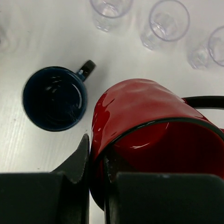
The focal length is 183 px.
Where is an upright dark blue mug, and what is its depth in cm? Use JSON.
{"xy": [54, 98], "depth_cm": 32.4}
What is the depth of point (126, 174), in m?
0.035
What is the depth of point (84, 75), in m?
0.261
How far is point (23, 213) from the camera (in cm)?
3.0
